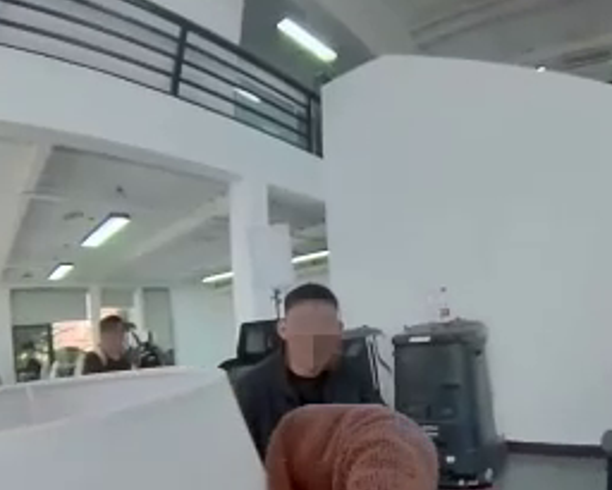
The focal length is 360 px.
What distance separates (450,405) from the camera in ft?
5.857

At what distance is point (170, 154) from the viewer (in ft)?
8.669

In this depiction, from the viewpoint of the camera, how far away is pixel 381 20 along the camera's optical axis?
15.112ft

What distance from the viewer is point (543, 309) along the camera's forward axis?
1.915 metres

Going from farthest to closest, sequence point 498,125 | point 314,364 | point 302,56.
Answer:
point 302,56 > point 498,125 > point 314,364

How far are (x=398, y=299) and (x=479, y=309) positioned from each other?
593 millimetres

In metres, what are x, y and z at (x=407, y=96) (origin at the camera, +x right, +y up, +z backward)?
(0.789, 1.264, -2.960)

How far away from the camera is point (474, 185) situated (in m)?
2.397

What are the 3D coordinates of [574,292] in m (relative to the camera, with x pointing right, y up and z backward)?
(1.635, -0.223, -1.819)

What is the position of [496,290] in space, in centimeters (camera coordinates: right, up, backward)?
(122.2, -25.7, -212.3)

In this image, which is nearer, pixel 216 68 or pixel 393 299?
pixel 393 299

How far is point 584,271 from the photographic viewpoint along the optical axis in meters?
1.812

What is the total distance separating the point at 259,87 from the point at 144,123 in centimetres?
123.6

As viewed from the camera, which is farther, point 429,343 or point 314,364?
point 429,343

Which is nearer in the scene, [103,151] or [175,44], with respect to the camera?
[103,151]

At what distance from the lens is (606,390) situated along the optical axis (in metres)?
1.578

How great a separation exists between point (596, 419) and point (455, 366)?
1.036 m

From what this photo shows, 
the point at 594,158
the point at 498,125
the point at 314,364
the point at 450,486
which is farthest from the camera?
the point at 498,125

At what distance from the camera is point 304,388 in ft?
3.565

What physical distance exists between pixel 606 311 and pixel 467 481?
1.364 m

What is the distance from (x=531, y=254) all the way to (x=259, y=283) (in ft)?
5.972

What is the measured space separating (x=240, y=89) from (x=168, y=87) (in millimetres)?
617

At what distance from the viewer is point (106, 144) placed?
240.7 cm
